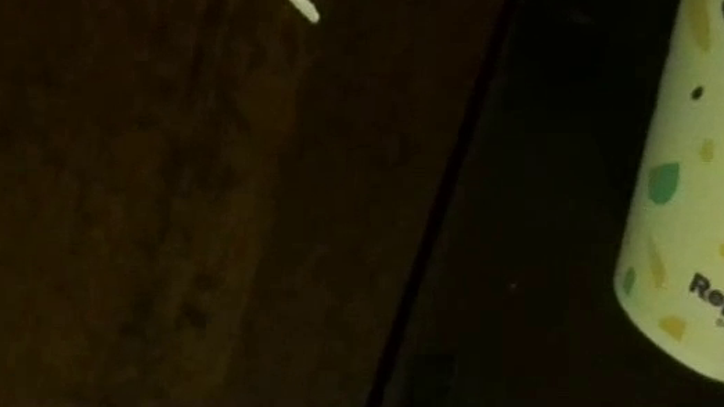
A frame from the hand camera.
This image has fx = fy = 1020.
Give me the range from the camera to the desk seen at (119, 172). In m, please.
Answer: Approximately 0.266 m.
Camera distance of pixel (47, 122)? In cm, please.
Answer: 26.6 cm or so.
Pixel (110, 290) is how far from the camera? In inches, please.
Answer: About 10.9 in from the camera.
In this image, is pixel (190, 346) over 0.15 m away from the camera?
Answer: yep
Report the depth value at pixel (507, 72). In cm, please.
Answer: 24.0 cm.
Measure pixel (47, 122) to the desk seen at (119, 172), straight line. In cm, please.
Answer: Straight line: 2.0 cm.
